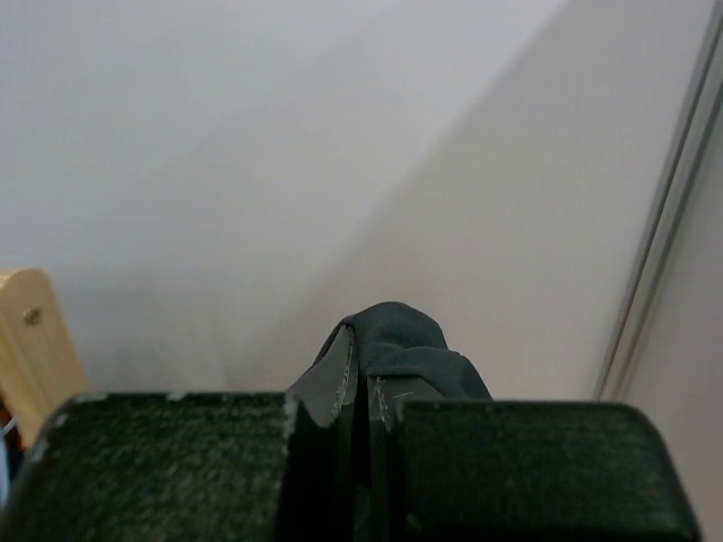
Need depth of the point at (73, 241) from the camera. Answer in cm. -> 53.3
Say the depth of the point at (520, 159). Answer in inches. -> 20.1
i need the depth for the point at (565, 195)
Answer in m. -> 0.535
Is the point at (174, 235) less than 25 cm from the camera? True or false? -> False
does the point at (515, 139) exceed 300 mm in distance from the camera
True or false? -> True
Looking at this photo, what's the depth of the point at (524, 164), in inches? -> 20.2
